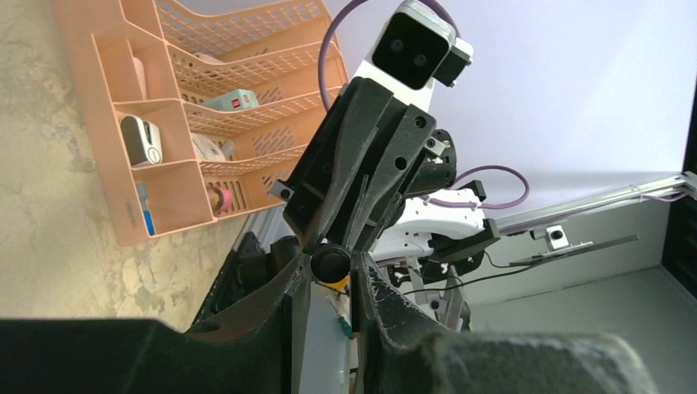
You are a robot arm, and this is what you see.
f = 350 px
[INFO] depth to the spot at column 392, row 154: 20.5 centimetres
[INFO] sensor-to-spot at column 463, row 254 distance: 54.3 centimetres
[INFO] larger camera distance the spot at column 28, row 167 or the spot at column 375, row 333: The spot at column 28, row 167
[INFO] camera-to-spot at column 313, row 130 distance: 68.4 centimetres
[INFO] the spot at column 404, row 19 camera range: 21.6 centimetres
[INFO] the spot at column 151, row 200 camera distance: 44.7 centimetres
